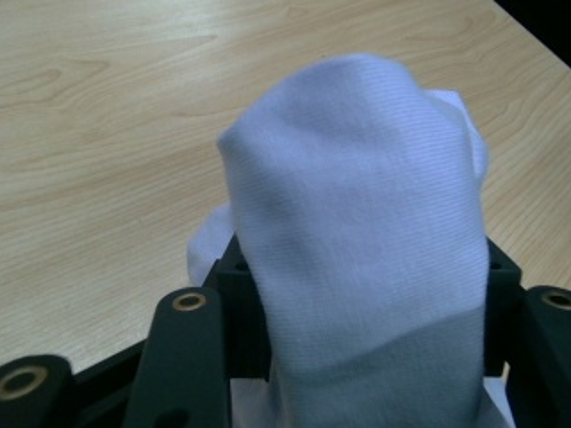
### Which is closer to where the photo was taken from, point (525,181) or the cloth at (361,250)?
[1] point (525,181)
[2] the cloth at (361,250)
2

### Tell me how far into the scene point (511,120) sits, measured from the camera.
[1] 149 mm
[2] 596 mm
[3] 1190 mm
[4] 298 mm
4

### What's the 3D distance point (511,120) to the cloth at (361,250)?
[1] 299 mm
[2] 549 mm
1

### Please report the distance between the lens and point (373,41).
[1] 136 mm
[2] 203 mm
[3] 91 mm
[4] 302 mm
4

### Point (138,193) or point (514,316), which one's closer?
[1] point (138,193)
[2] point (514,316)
2

